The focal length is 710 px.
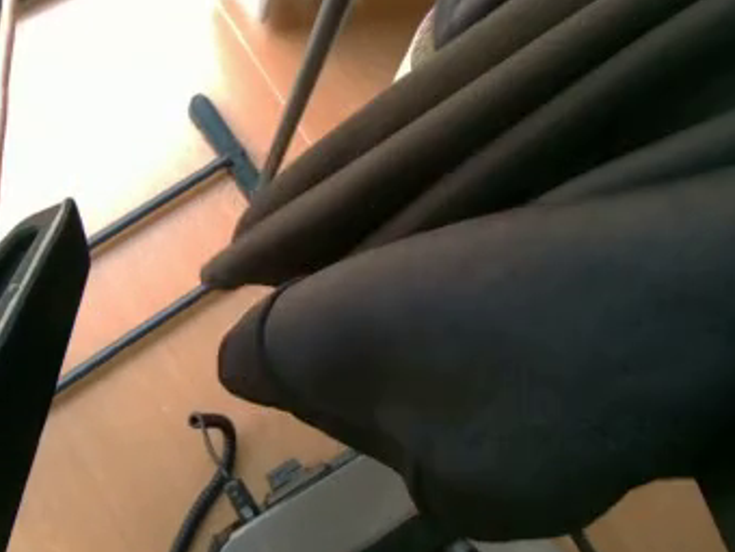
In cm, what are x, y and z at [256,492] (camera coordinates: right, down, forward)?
(-17.1, 32.6, 106.1)

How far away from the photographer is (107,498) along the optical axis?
101.5 cm

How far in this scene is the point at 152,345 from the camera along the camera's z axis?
106.4cm

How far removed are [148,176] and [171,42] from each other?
0.794ft

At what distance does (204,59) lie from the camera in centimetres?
116.4

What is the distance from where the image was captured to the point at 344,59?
1246 mm

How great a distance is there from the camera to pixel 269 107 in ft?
3.864

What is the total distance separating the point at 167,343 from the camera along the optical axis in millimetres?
1070

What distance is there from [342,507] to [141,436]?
346 mm

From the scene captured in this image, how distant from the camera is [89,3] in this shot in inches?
44.67

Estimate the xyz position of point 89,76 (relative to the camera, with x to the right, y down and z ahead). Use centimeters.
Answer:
(-46.1, -32.9, 111.4)

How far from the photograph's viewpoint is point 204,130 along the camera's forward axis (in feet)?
3.714

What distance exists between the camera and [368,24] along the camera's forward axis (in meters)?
1.265

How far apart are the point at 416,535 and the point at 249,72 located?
2.530 ft

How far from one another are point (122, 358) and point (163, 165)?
31.6 cm

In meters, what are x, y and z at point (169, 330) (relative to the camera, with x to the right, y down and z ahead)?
(-0.310, 0.084, 1.074)

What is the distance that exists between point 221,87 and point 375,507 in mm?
710

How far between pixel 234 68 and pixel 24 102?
34.8cm
